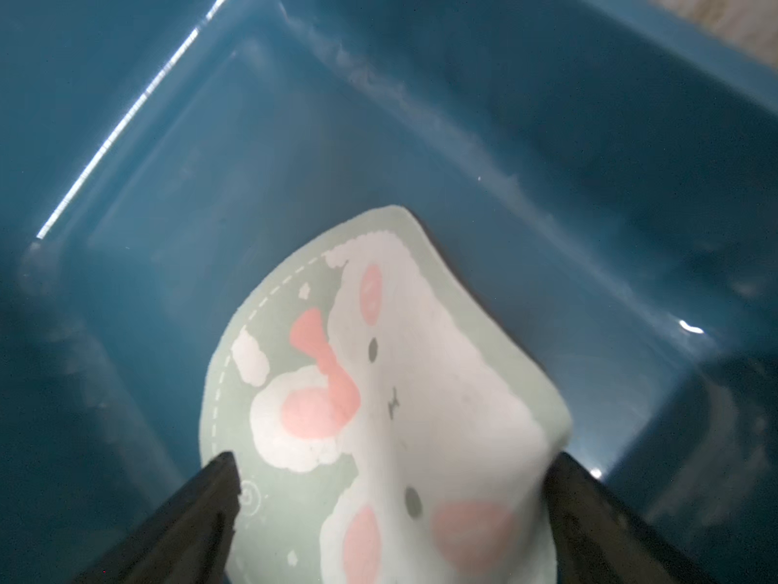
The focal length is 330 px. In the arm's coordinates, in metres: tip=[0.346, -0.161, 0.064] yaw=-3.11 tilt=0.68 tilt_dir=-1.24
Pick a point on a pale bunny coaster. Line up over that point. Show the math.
Pale bunny coaster: pixel (325, 400)
Where the gripper would land: (421, 436)
Offset right in the image ~ -0.036 m
Offset up in the image ~ 0.015 m
Image right, in the arm's axes = (cos(yaw), sin(yaw)) = (cos(-3.11), sin(-3.11)) = (-1.000, -0.032)
Image up, in the arm's axes = (-sin(yaw), cos(yaw)) = (0.032, -1.000)
Move = offset right * image right + offset up * image up = -0.036 * (-1.000, -0.032) + 0.015 * (0.032, -1.000) = (0.036, -0.014) m
Goal = tip + move = (0.346, -0.161) + (0.036, -0.014) = (0.382, -0.175) m
Length of the move = sqrt(0.036**2 + (-0.014)**2) = 0.039 m
Lined up to begin with (within 0.02 m)? 0.039 >= 0.02, so no
